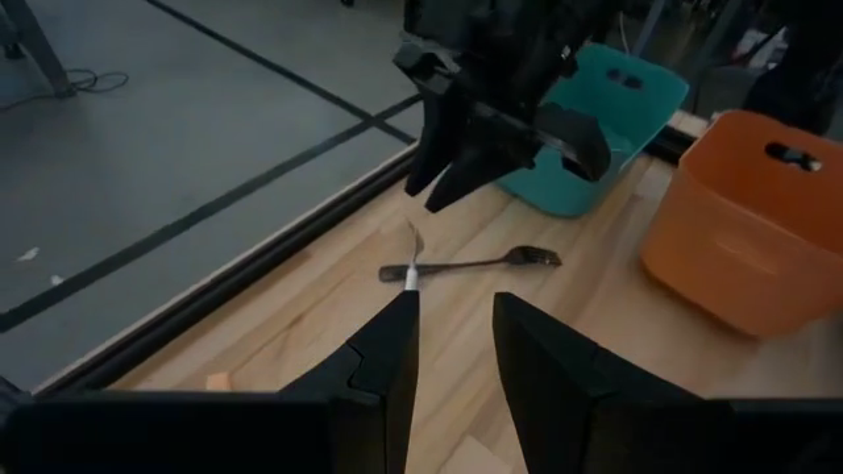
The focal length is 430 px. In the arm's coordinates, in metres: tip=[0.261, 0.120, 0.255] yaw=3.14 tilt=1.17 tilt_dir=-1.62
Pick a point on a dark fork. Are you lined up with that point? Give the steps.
Dark fork: pixel (468, 266)
Where the gripper would land, going straight down: below the picture
Gap right in the picture ≈ 0.065 m
Gap up in the picture ≈ 0.257 m
Picture right, in the arm's axes = (cos(yaw), sin(yaw)) = (cos(3.14), sin(3.14)) = (-1.000, 0.002)
Picture up, in the arm's axes = (-sin(yaw), cos(yaw)) = (-0.002, -1.000)
Move = gap right × picture right + gap up × picture up = 0.065 × (-1.000, 0.002) + 0.257 × (-0.002, -1.000) = (-0.066, -0.257) m
Goal = tip + move = (0.261, 0.120) + (-0.066, -0.257) = (0.195, -0.137) m
Length of the move = √((-0.066)² + (-0.257)²) = 0.265 m
Lined up (within 0.02 m)? 0.265 ≥ 0.02, so no
